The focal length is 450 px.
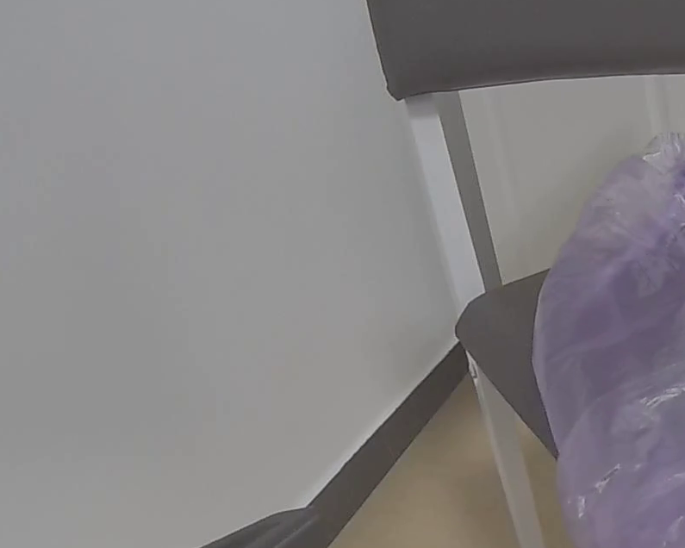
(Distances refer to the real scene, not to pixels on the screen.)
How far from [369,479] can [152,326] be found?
47.6cm

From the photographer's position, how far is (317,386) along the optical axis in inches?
30.04

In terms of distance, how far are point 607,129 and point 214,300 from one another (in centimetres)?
64.0

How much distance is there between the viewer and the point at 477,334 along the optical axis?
29.6cm

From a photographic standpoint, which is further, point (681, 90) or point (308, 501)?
point (308, 501)

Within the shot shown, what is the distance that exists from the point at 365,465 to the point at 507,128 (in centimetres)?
65.9

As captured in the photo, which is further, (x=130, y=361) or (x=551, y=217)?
(x=551, y=217)

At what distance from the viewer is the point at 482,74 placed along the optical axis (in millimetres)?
330

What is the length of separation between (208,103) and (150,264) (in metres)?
0.24

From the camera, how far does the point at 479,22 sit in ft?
1.03

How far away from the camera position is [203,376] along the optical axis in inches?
24.60

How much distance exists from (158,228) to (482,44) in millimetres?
458

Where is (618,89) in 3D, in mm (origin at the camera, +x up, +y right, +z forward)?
(299, 399, 568)

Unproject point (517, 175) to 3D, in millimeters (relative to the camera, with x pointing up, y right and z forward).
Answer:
(177, 294, 730)

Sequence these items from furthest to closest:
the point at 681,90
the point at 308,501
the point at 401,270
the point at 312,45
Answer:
the point at 401,270
the point at 312,45
the point at 308,501
the point at 681,90

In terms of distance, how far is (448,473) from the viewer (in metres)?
0.77

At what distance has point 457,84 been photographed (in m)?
0.34

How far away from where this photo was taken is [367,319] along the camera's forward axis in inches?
33.88

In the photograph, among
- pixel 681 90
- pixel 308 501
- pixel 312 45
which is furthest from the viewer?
pixel 312 45

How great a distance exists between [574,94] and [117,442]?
800 millimetres

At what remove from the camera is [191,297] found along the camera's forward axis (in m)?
0.63

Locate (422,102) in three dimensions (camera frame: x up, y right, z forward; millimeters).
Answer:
(139, 58, 349)

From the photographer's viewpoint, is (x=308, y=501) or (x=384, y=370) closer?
(x=308, y=501)
